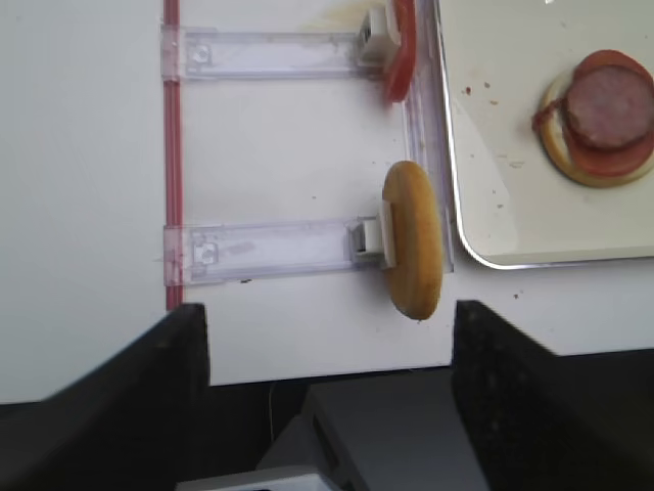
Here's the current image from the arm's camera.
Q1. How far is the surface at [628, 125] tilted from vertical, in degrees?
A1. 83

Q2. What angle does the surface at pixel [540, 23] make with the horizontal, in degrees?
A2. 1

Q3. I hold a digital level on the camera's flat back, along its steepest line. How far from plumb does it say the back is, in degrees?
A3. 81

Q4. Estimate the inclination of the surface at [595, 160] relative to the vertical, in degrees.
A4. 57

